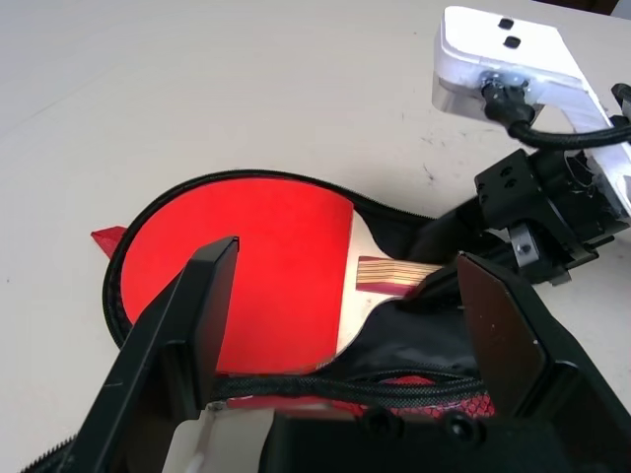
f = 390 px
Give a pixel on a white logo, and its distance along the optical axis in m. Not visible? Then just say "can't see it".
can't see it
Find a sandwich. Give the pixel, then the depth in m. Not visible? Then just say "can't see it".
can't see it
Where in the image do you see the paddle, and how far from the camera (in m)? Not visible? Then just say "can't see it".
(246, 266), 0.257 meters
